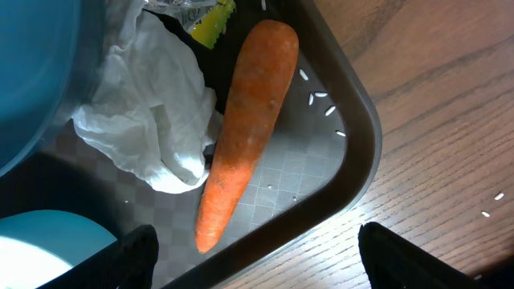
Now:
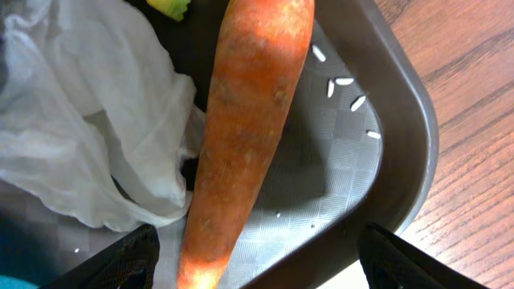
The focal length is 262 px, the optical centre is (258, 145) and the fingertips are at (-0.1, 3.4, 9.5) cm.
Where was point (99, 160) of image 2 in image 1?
[156, 137]
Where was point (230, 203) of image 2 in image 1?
[236, 171]
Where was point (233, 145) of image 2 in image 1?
[240, 133]
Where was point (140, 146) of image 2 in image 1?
[182, 129]
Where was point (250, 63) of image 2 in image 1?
[254, 82]
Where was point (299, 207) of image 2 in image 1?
[286, 182]
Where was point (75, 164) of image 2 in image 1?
[141, 138]
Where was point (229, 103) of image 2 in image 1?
[239, 106]
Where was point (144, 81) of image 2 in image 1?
[188, 91]
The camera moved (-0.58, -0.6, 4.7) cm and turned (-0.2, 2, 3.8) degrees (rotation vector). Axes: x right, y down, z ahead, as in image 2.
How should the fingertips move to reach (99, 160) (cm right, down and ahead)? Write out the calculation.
Match in image 1: (156, 137)
Lens distortion: small
Without the rotation = (156, 137) rotated by (0.2, -2, -3.8) degrees = (145, 143)
Shift in x = 145 − 99 = 46 px
Pixels from centre = 145 − 258 = -113 px
Depth = (focal length × move right − pixels from centre × move ahead) / shift = (262 × (-0.58) − (-113) × 4.7) / 46 = (-151.96 − (-531.1)) / 46 = 379.14 / 46 = 8.2 cm
Right of the camera = (x − centre x) × depth / focal length = (99 − 258) × 8.2 / 262 = -5.0 cm
Down from the camera = (y − centre y) × depth / focal length = (160 − 145) × 8.2 / 262 = 0.5 cm
Offset = (right, down, depth) − fingertips = (-5.0, 0.5, 8.2) − (-0.1, 3.4, 9.5) = (-4.9, -2.9, -1.3) cm
Is that point where the fingertips would close? no
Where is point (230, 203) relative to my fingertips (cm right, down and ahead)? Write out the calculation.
Match in image 1: (236, 171)
Lens distortion: small
Without the rotation = (236, 171) rotated by (0.2, -2, -3.8) degrees = (229, 172)
Shift in y = 172 − 203 = -31 px
Pixels from centre = 172 − 145 = 27 px
Depth = (focal length × move down − pixels from centre × move ahead) / shift = (262 × (-0.6) − 27 × 4.7) / (-31) = (-157.2 − 126.9) / (-31) = -284.1 / (-31) = 9.2 cm
Right of the camera = (x − centre x) × depth / focal length = (230 − 258) × 9.2 / 262 = -1.0 cm
Down from the camera = (y − centre y) × depth / focal length = (203 − 145) × 9.2 / 262 = 2.0 cm
Offset = (right, down, depth) − fingertips = (-1.0, 2.0, 9.2) − (-0.1, 3.4, 9.5) = (-0.9, -1.4, -0.3) cm
Is that point where the fingertips would close? maybe
